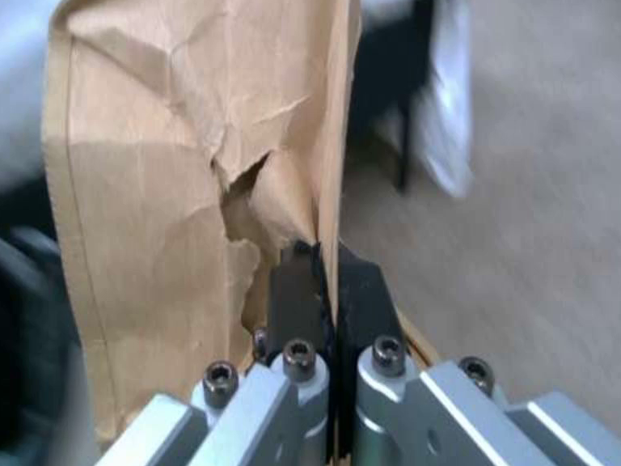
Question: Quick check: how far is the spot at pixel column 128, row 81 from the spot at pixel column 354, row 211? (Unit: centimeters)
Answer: 85.5 cm

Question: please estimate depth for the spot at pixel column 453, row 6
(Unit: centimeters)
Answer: 70.8 cm

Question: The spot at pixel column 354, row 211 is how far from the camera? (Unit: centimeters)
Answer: 97.1 cm

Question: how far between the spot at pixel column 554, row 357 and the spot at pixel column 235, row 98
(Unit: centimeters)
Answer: 72.7 cm

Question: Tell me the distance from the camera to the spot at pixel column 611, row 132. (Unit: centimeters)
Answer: 110.2 cm

